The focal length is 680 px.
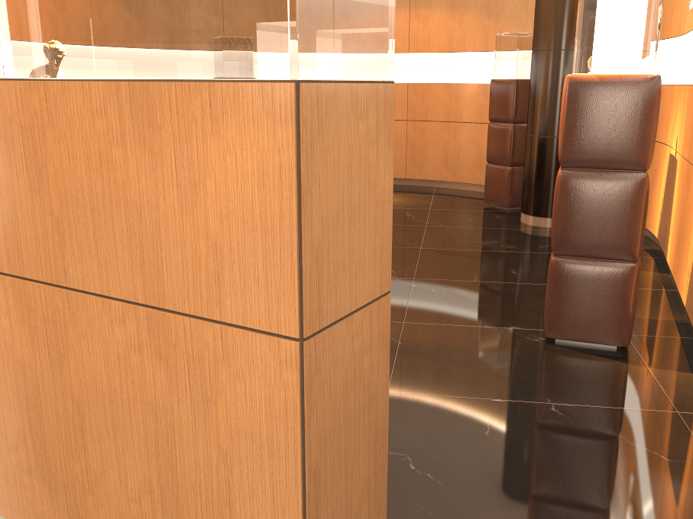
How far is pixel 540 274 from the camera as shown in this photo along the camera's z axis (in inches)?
209

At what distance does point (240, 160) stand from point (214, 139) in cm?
8

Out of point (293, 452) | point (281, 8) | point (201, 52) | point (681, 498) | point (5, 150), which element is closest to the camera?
point (281, 8)

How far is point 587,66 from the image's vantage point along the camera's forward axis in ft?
11.4

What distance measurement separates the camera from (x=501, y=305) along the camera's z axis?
14.9 feet

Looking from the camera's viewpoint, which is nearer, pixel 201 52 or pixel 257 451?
pixel 201 52

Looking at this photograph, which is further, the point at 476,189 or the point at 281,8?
the point at 476,189

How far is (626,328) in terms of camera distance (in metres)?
3.70

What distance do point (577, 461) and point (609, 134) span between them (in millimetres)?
1724

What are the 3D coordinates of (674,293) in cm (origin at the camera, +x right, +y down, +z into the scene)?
(235, 24, 482)

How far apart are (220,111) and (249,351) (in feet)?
1.67

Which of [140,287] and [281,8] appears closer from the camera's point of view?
[281,8]

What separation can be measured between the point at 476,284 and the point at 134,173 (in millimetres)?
3810

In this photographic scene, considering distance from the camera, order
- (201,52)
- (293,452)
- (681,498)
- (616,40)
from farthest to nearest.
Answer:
(616,40) > (681,498) > (293,452) > (201,52)

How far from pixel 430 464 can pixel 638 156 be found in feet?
6.44

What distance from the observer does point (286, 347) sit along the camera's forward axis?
1414 millimetres

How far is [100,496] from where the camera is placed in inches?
73.6

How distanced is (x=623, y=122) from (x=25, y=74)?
2848mm

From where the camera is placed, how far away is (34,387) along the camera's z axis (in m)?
1.91

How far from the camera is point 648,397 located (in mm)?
3213

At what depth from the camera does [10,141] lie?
1.73 m

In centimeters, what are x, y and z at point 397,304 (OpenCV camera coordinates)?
(35, 31, 456)

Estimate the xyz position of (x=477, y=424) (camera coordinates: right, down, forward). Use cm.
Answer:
(57, 73, 296)
